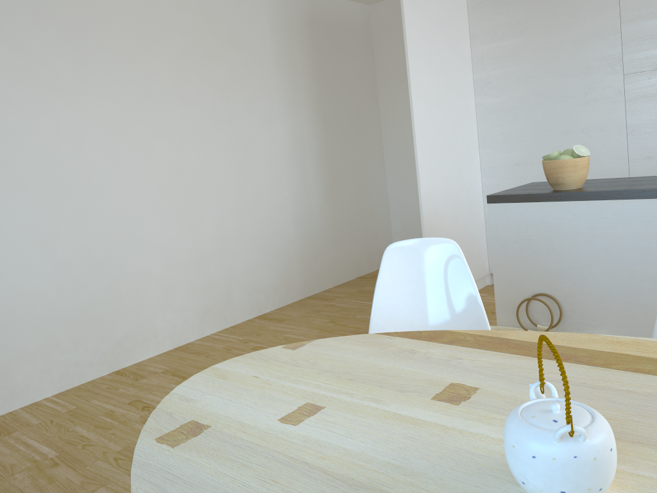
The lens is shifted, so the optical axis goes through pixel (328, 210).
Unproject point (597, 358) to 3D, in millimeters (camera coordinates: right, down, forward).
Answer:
(584, 321, 1231)

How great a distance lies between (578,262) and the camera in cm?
251

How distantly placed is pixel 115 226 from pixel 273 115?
1.68 metres

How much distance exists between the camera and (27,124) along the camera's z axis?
3.27 meters

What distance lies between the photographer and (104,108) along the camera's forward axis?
11.9 feet

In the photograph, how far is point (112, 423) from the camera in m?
2.87

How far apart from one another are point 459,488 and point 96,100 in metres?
3.41

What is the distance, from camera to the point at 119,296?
12.1 ft

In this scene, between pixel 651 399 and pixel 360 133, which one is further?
pixel 360 133

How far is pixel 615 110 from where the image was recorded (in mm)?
3956

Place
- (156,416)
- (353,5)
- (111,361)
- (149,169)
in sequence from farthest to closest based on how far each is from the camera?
1. (353,5)
2. (149,169)
3. (111,361)
4. (156,416)

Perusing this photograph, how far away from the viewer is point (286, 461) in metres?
0.95

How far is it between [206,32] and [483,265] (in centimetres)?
285

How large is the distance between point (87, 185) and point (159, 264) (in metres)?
0.73

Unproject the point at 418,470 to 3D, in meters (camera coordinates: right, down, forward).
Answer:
(0.14, 0.40, 0.88)

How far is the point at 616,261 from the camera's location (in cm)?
241

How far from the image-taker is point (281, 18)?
487 centimetres

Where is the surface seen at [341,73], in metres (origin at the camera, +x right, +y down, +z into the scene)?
(0.12, -1.32, 5.46)

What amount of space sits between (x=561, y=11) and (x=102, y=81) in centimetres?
321

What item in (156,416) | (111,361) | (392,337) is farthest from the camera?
(111,361)

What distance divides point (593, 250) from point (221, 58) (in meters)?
3.04

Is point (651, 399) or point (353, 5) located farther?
point (353, 5)

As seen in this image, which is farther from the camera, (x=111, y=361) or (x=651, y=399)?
(x=111, y=361)
